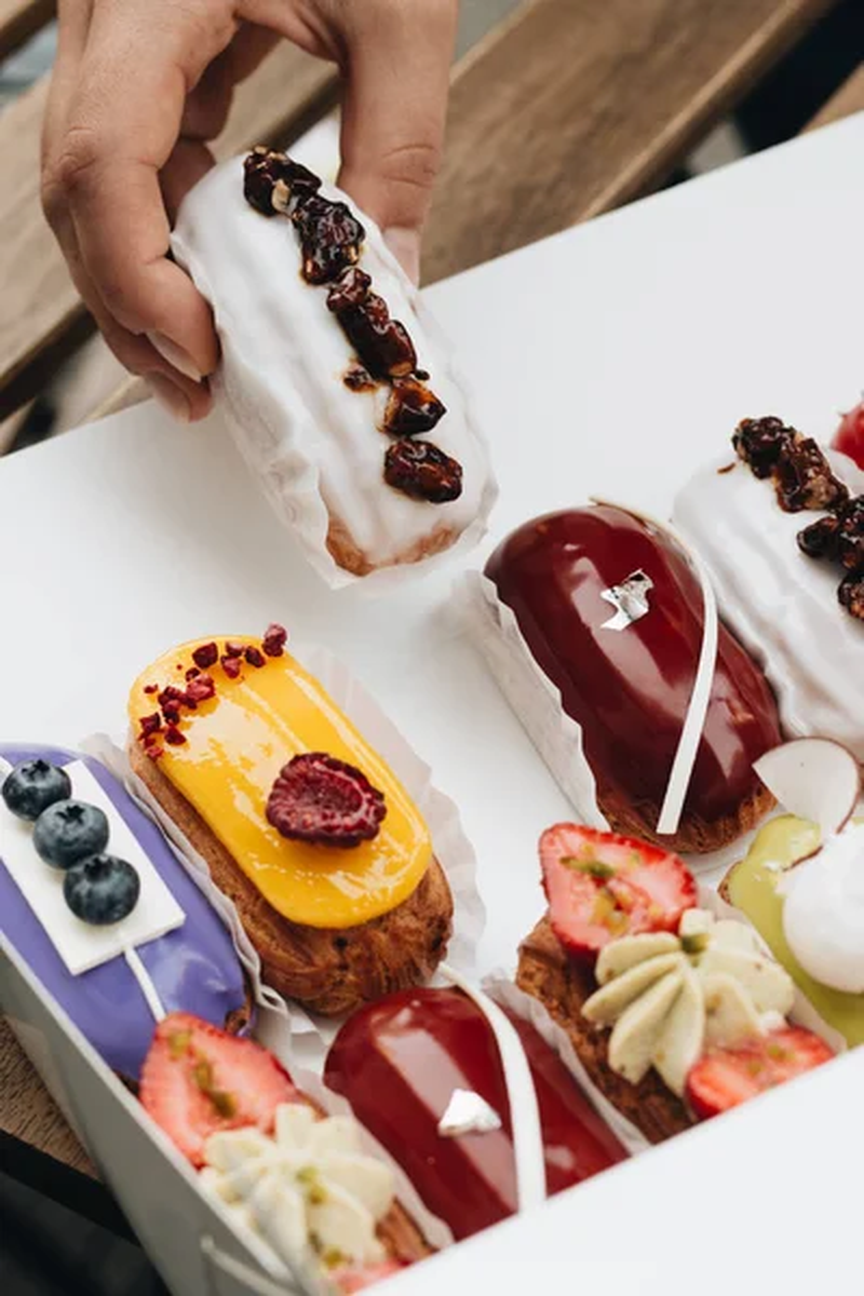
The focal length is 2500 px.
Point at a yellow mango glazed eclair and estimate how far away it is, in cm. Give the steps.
Location: (290, 821)
Endpoints: (178, 649), (407, 986)
Span in the image = √((407 - 178)² + (986 - 649)²) = 407 px
True span ≈ 9.9 cm
Depth = focal length × true span / span in the image = 2500 × 9.9 / 407 = 60.8 cm
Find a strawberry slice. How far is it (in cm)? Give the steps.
Location: (208, 1083)
Endpoints: (143, 1068), (297, 1100)
Span in the image = √((297 - 143)² + (1100 - 1068)²) = 157 px
True span ≈ 3.4 cm
Depth = focal length × true span / span in the image = 2500 × 3.4 / 157 = 54.1 cm
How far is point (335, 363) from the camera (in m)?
0.663
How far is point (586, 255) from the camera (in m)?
0.801
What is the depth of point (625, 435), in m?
0.758
